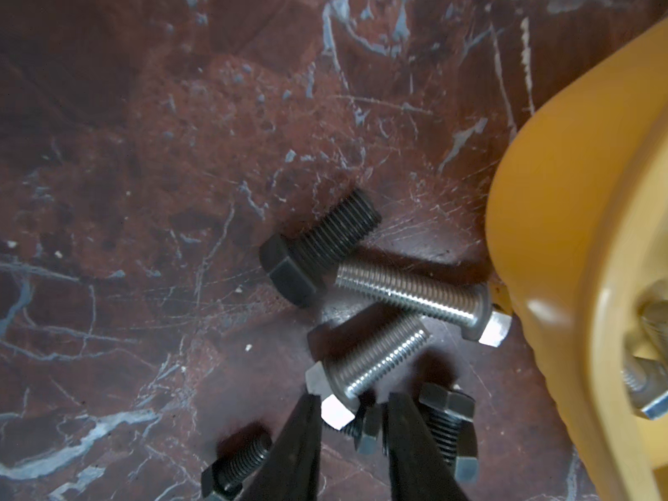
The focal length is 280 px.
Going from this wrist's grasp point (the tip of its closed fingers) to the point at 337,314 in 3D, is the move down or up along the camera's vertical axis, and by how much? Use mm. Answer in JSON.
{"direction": "up", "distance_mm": 25}

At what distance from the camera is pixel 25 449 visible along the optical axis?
0.471ft

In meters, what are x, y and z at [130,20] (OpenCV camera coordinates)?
(-0.061, -0.065, 0.089)

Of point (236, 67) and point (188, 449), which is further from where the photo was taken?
point (188, 449)

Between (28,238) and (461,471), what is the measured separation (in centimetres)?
18.8

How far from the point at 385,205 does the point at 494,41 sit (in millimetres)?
60

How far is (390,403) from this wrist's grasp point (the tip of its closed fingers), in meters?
0.01

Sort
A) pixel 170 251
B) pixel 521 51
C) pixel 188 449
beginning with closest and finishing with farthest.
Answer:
pixel 521 51 → pixel 170 251 → pixel 188 449

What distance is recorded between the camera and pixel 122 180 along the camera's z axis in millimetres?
104

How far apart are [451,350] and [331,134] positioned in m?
0.10

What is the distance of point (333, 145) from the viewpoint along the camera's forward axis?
0.10 metres

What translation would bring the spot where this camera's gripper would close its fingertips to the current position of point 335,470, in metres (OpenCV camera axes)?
(-0.006, 0.057, 0.052)

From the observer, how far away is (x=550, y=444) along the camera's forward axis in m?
0.14

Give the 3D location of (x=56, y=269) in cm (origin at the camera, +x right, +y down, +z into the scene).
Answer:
(-10.5, 0.7, 11.5)

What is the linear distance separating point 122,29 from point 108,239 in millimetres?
65

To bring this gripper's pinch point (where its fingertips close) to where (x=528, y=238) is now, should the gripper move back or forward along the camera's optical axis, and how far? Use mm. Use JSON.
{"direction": "back", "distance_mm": 29}

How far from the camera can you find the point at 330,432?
0.14 metres

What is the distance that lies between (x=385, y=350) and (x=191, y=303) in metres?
0.08

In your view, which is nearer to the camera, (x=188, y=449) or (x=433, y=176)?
(x=433, y=176)

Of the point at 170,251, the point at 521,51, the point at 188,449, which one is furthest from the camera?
the point at 188,449

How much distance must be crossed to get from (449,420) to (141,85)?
15.8cm

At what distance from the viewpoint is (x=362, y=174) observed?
0.332ft

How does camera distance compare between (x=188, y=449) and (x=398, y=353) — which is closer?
(x=398, y=353)

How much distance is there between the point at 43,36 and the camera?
0.09 metres

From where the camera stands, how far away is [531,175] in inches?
2.69

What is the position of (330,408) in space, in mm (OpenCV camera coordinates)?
(-1, 55, 104)

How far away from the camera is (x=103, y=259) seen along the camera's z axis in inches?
4.45
